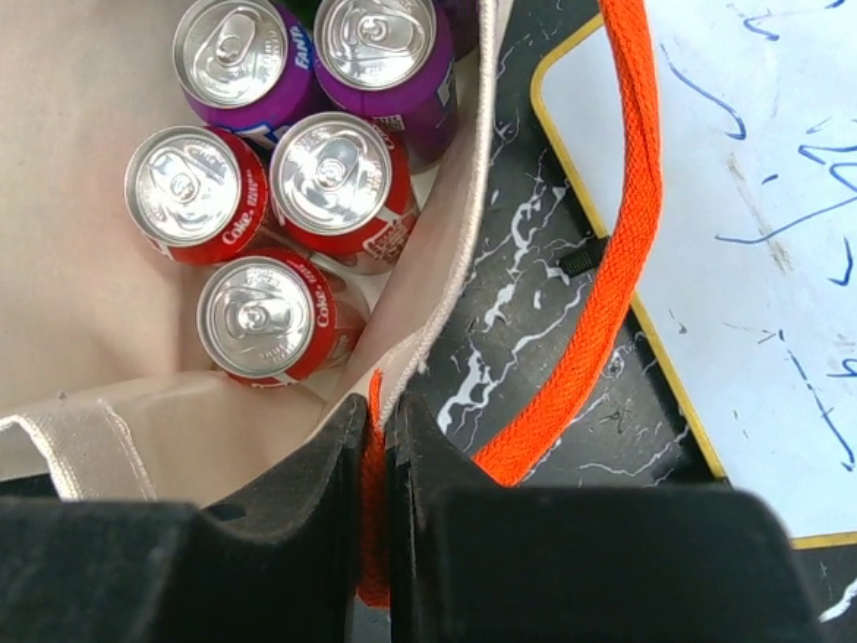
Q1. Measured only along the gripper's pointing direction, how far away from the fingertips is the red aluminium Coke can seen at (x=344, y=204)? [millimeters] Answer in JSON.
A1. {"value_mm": 122}

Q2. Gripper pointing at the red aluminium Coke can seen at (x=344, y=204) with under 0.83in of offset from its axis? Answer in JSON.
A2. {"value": false}

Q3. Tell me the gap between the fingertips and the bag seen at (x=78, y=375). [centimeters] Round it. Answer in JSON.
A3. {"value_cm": 17}

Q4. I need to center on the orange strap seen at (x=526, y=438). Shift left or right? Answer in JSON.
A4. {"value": "right"}

